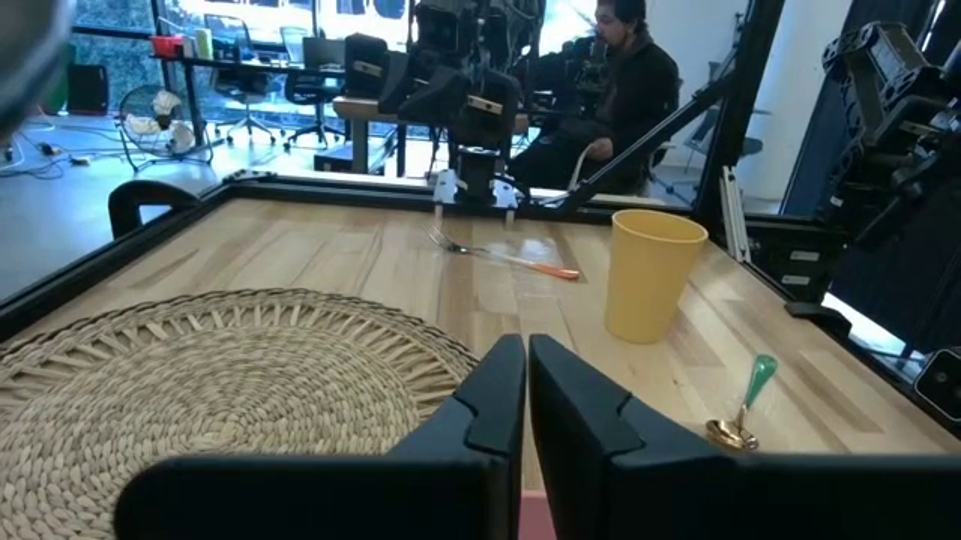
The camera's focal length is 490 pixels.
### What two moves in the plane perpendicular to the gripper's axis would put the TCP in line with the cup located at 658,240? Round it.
right 0.13 m; down 0.05 m

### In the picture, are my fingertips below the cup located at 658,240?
yes

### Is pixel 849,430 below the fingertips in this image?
yes

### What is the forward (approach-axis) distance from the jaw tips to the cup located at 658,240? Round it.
approximately 0.28 m

